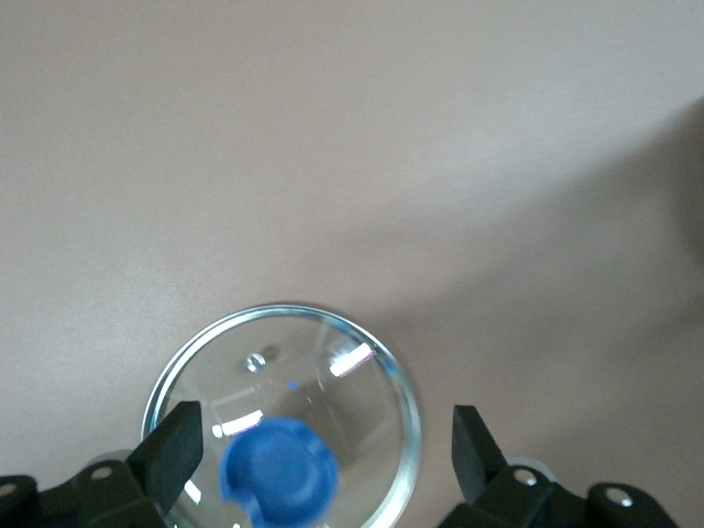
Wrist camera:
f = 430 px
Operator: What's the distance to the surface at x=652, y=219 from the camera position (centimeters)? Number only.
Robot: 30.3
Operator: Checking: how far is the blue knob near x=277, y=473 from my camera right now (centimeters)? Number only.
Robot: 21.1
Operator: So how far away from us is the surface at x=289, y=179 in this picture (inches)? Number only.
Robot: 11.0
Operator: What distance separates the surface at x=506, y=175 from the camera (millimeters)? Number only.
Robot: 294
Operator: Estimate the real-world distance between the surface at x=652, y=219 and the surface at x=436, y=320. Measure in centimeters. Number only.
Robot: 17.5
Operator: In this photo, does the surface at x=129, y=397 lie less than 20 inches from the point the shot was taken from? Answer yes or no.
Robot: yes
